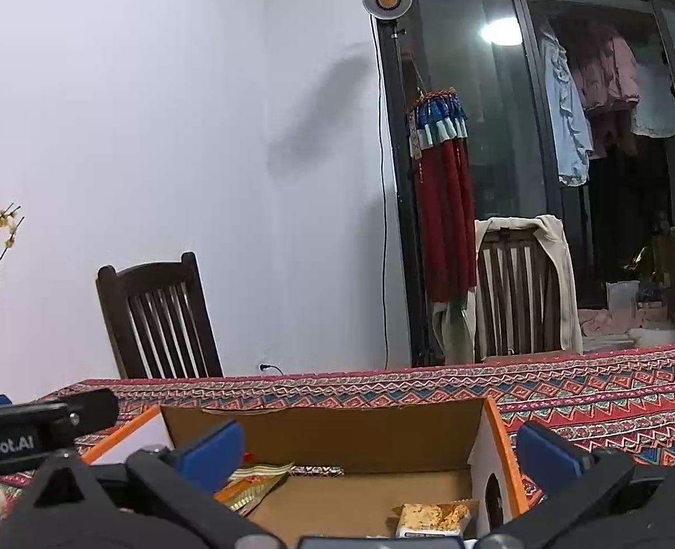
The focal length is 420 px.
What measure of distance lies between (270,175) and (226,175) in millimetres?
411

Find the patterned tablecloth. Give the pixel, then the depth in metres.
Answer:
(661, 414), 0.327 metres

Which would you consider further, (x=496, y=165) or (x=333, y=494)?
(x=496, y=165)

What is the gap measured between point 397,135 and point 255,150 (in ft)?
2.063

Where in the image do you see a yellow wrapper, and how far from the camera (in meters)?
[255,481], 0.321 meters

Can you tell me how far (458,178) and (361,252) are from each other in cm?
64.5

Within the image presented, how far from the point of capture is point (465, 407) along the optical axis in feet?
1.039

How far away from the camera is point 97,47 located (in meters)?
0.839

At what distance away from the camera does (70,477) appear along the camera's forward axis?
2.76 inches

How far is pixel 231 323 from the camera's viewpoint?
4.838 feet

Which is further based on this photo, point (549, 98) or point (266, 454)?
point (549, 98)

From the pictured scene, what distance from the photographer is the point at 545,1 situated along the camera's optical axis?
6.095ft

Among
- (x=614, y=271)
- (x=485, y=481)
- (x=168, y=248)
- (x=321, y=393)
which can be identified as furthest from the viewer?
(x=614, y=271)

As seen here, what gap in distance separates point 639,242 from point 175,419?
12.560ft

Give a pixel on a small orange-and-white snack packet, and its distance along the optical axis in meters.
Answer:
(431,518), 0.229 meters

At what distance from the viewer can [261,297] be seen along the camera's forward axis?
175.0 centimetres

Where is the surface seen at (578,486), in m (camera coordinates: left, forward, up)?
(-0.046, 0.063, -0.040)

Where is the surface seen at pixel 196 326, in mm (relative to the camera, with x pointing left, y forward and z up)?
(422, 1187, -145)

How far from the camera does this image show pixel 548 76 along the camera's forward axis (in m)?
2.023

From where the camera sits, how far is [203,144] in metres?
1.379
